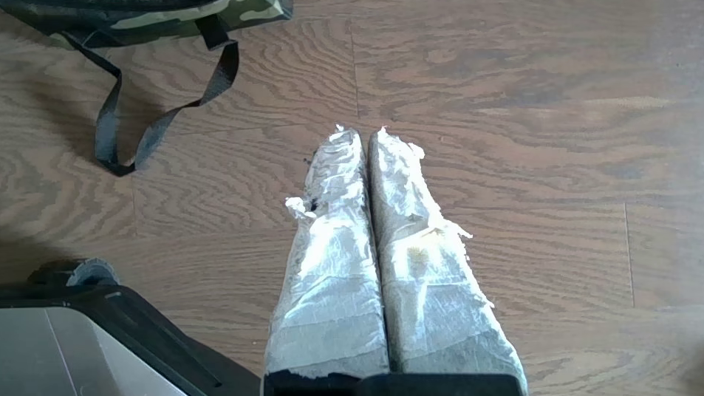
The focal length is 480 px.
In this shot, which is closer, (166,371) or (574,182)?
(166,371)

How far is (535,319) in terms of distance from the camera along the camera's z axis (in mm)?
624

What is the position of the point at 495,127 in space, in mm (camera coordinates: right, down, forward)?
(179, -89, 606)

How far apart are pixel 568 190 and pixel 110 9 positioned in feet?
1.833

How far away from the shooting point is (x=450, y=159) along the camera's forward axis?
60.7 centimetres

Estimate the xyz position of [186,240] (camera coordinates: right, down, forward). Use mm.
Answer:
(-216, 56, 613)

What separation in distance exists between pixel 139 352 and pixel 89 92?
398 mm

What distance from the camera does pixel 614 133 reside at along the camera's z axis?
0.606 m

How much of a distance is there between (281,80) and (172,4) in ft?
0.620

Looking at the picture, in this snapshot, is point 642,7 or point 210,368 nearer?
point 210,368

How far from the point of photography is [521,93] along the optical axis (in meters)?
0.604

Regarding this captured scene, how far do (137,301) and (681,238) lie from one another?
2.080ft

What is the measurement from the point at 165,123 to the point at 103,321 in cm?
30.7

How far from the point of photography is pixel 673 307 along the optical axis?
62.3cm

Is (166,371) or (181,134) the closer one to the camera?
(166,371)

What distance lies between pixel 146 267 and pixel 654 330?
0.654 meters

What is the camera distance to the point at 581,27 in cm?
60.1

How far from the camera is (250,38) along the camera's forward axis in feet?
1.988

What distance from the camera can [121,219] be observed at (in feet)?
2.008

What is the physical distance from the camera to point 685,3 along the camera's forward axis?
0.599 meters

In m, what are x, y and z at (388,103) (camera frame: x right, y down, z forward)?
(0.045, -0.121, 0.606)
